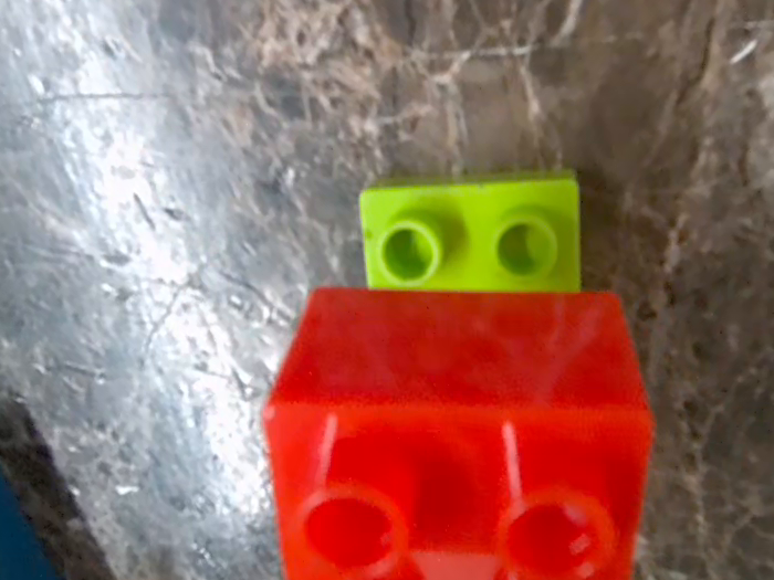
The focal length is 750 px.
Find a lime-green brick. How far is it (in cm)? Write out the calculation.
Pixel: (488, 235)
Edges: (363, 240), (578, 231)
Size in pixels = √((578 - 363)² + (240 - 231)²) = 215 px
Physical size ≈ 3.1 cm
Depth = focal length · physical size / size in pixels = 750 · 3.1 / 215 = 10.8 cm
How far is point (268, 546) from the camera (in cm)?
14.0
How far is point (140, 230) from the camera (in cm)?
12.4
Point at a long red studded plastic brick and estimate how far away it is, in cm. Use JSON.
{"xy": [458, 420], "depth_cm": 6.2}
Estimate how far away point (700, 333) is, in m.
0.119
